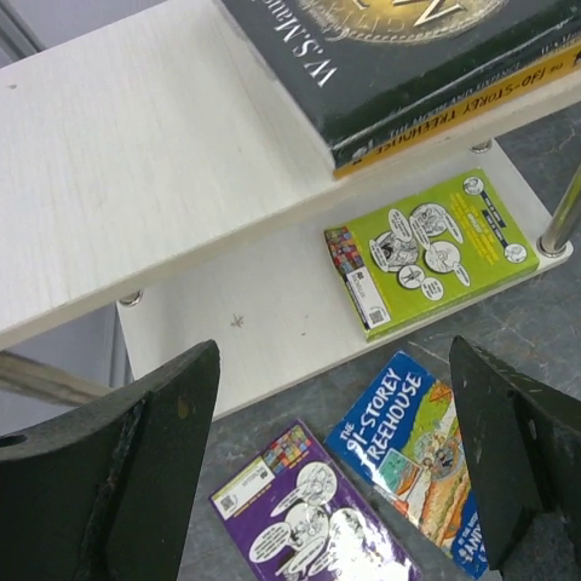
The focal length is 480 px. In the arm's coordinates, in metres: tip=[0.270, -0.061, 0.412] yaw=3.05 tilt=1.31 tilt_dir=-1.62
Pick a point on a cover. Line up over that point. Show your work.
Cover: pixel (299, 521)
Spot straight below the gripper: (389, 459)
Gap right in the picture ≈ -0.094 m
Gap up in the picture ≈ -0.059 m
Picture right, in the arm's axes = (cos(yaw), sin(yaw)) = (cos(3.05), sin(3.05)) = (-0.996, 0.091)
Picture up, in the arm's axes = (-sin(yaw), cos(yaw)) = (-0.091, -0.996)
Move = gap right × picture right + gap up × picture up = -0.094 × (-0.996, 0.091) + (-0.059) × (-0.091, -0.996) = (0.099, 0.050) m
Goal = tip + move = (0.270, -0.061) + (0.099, 0.050) = (0.369, -0.011) m
Length of the move = √(0.099² + 0.050²) = 0.111 m
Lined up already (within 0.02 m)? 0.111 ≥ 0.02, so no
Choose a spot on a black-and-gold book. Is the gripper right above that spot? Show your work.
Black-and-gold book: pixel (369, 67)
Spot straight below the gripper: (389, 459)
Gap right in the picture ≈ 0.015 m, after correcting for the viewing angle (in raw pixels, the point is left of the landing spot)
Gap up in the picture ≈ 0.123 m
Picture right, in the arm's axes = (cos(yaw), sin(yaw)) = (cos(3.05), sin(3.05)) = (-0.996, 0.091)
Picture up, in the arm's axes = (-sin(yaw), cos(yaw)) = (-0.091, -0.996)
Move = gap right × picture right + gap up × picture up = 0.015 × (-0.996, 0.091) + 0.123 × (-0.091, -0.996) = (-0.026, -0.121) m
Goal = tip + move = (0.270, -0.061) + (-0.026, -0.121) = (0.244, -0.182) m
Length of the move = √((-0.026)² + (-0.121)²) = 0.124 m
Lined up (within 0.02 m)? 0.124 ≥ 0.02, so no
